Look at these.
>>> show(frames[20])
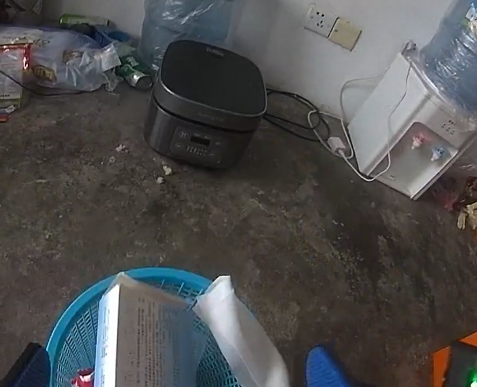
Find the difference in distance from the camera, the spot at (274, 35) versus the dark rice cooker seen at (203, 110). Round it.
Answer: 41 cm
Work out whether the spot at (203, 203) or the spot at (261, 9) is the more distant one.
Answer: the spot at (261, 9)
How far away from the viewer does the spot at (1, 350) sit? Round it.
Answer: 42 cm
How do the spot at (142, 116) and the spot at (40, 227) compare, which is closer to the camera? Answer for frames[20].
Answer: the spot at (40, 227)
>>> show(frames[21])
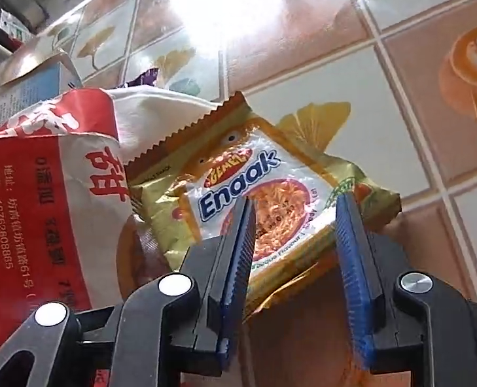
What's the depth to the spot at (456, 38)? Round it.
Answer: 19 cm
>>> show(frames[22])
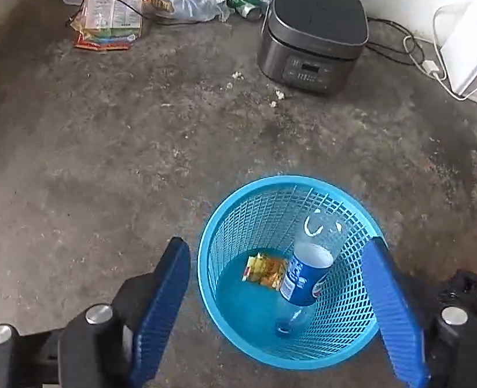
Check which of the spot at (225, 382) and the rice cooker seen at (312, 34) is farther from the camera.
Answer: the rice cooker seen at (312, 34)
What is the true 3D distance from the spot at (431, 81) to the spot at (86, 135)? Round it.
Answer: 102 cm
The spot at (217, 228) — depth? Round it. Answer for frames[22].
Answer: 46 cm
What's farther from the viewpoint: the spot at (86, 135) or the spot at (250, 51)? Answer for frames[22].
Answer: the spot at (250, 51)
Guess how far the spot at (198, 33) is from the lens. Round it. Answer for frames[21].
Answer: 31 cm
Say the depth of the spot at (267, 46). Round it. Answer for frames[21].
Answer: 26 cm
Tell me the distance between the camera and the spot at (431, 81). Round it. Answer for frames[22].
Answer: 99 cm
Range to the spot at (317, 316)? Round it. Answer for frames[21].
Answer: 18 cm
